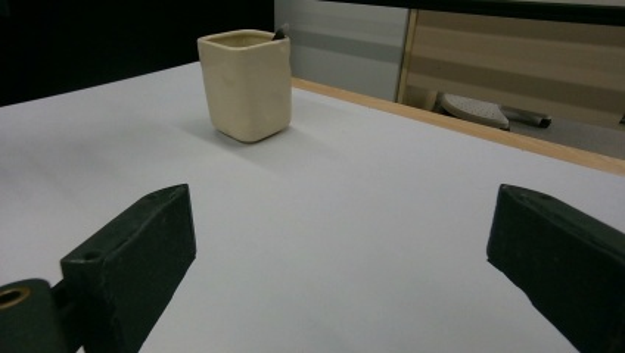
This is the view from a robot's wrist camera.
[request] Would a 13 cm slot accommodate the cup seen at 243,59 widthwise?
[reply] yep
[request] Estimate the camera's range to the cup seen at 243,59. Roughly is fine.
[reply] It's 31 cm away.
